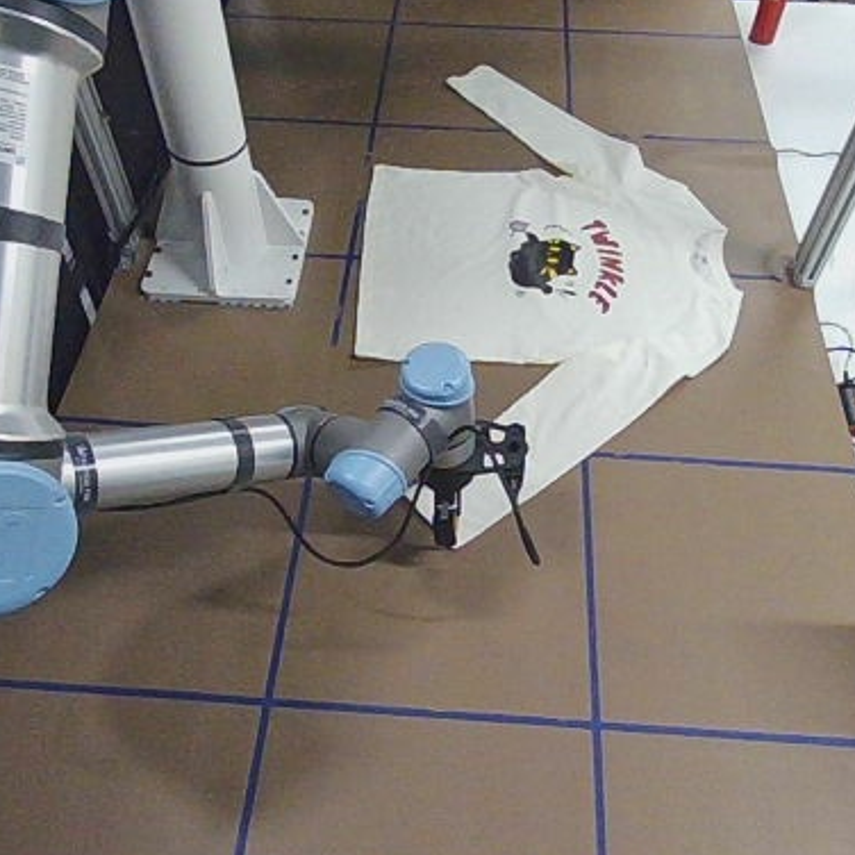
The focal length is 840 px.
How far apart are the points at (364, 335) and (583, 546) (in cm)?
50.2
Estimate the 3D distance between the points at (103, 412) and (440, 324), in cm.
54.6
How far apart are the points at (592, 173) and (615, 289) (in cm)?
30.9
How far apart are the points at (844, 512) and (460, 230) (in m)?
0.799
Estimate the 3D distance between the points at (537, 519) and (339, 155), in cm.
89.7
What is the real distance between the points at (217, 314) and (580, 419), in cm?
62.3
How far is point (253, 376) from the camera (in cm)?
131.3
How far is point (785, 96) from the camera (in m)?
1.954
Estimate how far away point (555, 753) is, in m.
0.986
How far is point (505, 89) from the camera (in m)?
1.776
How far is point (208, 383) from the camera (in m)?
1.311
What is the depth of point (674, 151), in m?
1.655
